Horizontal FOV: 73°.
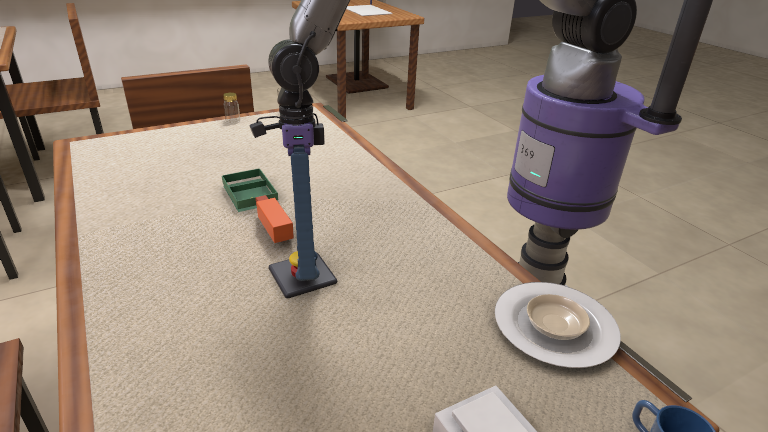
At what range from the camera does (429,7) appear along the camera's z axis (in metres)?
5.406

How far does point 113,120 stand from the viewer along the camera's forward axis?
3765mm

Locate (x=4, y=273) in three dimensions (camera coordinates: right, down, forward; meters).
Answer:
(-1.654, 0.251, 2.263)

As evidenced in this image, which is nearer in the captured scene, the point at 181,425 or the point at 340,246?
the point at 181,425

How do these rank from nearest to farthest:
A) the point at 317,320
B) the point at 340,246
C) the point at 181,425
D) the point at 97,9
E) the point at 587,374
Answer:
the point at 181,425 < the point at 587,374 < the point at 317,320 < the point at 340,246 < the point at 97,9

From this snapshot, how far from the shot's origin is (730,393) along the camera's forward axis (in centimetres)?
184.4

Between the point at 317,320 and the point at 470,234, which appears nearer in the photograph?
the point at 317,320

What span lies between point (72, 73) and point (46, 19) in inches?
16.61

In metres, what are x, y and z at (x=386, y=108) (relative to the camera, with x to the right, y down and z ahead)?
(0.020, -0.865, 4.177)

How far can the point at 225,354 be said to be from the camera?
3.087 feet

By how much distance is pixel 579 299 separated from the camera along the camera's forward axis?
1088mm

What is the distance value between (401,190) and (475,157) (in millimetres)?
2063

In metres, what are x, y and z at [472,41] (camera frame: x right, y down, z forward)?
(1.001, -1.975, 5.875)

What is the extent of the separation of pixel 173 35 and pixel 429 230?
154.14 inches

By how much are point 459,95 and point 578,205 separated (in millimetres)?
3324

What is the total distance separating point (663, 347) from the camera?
2025 mm

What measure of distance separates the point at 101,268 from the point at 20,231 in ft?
5.937

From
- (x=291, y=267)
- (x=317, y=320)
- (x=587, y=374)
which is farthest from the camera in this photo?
(x=291, y=267)

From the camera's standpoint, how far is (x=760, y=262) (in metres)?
2.537

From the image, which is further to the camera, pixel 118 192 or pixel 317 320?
pixel 118 192

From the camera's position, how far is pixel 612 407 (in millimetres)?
872

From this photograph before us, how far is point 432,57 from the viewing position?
18.209 feet

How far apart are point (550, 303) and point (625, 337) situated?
3.975 feet
